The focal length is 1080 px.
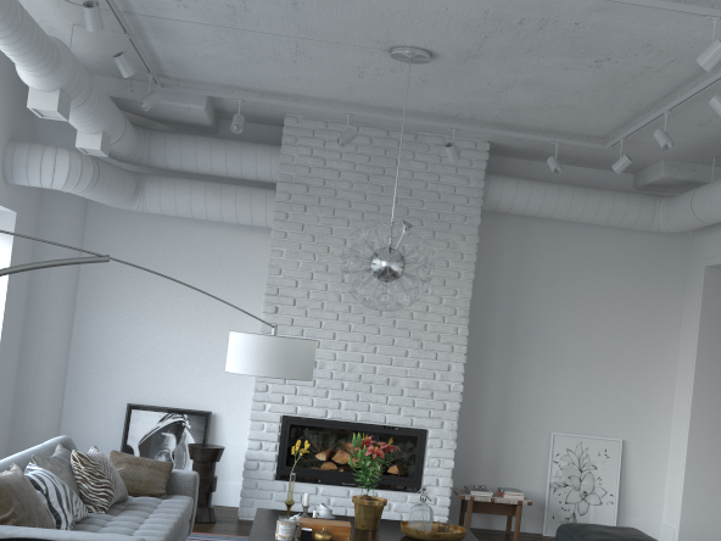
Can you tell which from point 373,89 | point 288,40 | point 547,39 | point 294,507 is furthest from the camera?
point 294,507

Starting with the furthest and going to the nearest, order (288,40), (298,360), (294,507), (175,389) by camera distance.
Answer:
(175,389) → (294,507) → (288,40) → (298,360)

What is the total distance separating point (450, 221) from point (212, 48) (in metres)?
2.62

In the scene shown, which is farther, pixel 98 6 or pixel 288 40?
pixel 288 40

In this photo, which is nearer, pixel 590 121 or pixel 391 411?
pixel 590 121

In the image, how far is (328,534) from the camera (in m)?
5.61

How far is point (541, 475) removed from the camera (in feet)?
30.3

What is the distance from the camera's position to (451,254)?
28.6 feet

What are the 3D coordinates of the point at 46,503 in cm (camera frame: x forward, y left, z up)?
(541, 153, -114)

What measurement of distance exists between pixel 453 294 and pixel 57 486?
3.99 metres

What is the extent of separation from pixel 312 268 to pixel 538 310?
6.81 feet

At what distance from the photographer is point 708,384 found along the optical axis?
895 cm

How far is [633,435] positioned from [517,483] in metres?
1.12

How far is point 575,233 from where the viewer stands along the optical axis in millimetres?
9384

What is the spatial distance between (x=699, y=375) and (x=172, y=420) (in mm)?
4439

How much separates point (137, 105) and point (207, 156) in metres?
0.69

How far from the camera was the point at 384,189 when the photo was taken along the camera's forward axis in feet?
28.6

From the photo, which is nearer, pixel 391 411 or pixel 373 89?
pixel 373 89

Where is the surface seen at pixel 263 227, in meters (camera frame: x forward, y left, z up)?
(9.25, 0.81, 0.36)

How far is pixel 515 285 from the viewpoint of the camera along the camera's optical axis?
9324 millimetres

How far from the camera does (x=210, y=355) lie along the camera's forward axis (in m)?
9.16

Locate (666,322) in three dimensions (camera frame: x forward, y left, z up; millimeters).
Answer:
(9371, -2710, -457)

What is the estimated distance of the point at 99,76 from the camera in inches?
323
